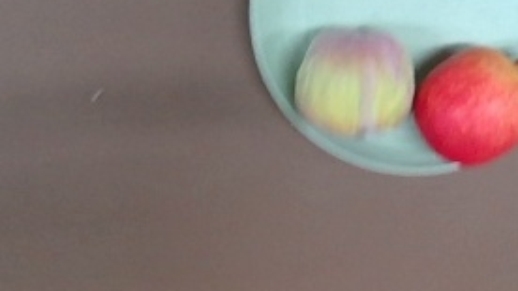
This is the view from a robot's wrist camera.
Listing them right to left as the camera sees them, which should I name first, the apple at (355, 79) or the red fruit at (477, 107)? the red fruit
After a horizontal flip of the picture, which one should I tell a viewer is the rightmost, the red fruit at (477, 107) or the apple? the apple
